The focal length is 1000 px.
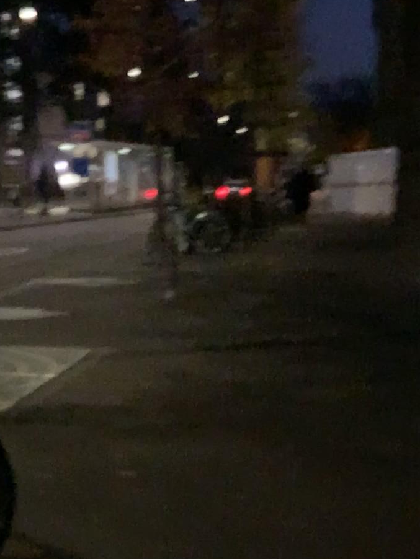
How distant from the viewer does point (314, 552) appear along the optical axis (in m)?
3.37

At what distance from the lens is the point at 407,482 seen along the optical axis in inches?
163

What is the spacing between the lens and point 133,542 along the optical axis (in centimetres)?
342

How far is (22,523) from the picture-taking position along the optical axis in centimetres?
359
